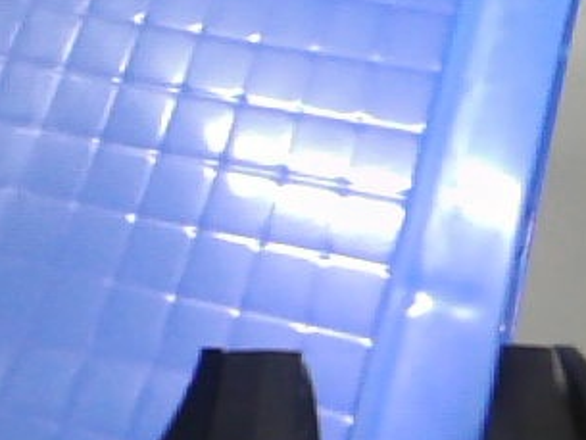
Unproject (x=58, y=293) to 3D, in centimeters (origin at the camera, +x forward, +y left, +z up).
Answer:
(28.7, 6.8, -2.1)

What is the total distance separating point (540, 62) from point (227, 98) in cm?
17.5

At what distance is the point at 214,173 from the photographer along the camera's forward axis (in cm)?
29.2

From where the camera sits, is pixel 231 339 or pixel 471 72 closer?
pixel 471 72

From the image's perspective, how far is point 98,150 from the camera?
0.30 m

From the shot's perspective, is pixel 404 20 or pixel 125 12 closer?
pixel 404 20

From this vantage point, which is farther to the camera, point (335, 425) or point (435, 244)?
point (335, 425)

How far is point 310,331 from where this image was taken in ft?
0.85

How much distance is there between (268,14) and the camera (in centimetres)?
30.2

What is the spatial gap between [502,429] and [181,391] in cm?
23.8

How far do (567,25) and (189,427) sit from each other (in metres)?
0.09

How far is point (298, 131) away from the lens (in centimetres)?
28.4

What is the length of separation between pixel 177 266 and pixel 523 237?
0.571 ft

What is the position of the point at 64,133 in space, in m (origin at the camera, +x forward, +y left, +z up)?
(0.309, 0.072, 0.028)

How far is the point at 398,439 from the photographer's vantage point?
0.11 metres

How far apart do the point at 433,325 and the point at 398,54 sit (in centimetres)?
16.0

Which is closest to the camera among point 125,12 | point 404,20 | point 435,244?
point 435,244

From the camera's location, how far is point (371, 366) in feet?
0.37

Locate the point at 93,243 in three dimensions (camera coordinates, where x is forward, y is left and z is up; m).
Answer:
(0.292, 0.059, -0.007)

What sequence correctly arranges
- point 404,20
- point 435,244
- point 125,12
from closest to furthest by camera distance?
point 435,244 → point 404,20 → point 125,12

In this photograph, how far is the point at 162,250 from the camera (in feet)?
0.94

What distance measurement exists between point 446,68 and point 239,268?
0.14 m

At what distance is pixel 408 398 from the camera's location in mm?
107
